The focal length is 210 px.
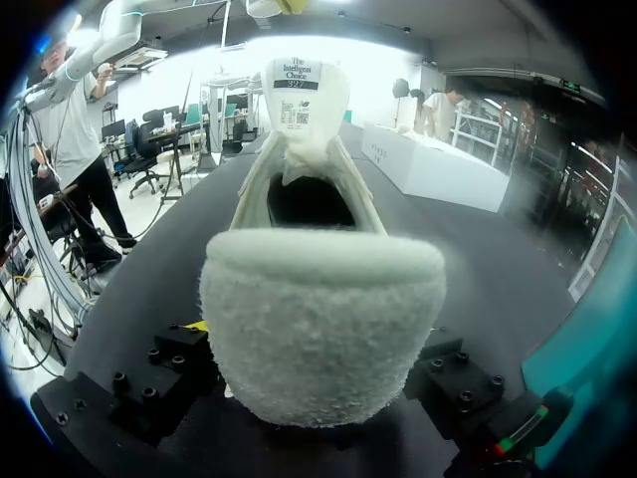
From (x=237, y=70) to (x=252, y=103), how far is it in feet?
5.335

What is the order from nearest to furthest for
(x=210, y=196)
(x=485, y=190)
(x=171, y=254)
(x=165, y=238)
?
1. (x=171, y=254)
2. (x=165, y=238)
3. (x=210, y=196)
4. (x=485, y=190)

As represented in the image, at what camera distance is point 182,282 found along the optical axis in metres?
0.156

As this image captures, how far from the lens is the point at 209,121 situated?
1685mm

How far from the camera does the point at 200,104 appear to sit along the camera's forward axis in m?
1.520

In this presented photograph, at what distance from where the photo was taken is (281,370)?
0.045 m

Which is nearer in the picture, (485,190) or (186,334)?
(186,334)

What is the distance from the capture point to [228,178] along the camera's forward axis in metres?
0.363

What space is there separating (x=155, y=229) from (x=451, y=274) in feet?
1.170

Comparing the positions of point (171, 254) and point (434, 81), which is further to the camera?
point (434, 81)

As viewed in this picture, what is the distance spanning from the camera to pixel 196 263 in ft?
0.584

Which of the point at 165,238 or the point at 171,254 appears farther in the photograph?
the point at 165,238

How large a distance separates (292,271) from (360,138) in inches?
40.82

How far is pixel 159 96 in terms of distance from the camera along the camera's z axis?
118.65 inches

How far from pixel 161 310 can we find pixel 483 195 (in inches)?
22.20

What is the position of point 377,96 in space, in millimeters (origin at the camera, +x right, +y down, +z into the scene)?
(1372, -3002, 3472)

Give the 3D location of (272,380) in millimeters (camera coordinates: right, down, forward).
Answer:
(-11, 38, 47)

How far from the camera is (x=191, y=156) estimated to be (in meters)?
3.543

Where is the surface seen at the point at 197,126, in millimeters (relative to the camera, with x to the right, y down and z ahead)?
(-1209, -1199, 1750)

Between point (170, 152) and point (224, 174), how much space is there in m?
2.525

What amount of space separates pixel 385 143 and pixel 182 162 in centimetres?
397.3

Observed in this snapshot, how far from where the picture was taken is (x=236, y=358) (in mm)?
49

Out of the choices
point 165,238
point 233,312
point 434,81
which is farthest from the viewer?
point 434,81
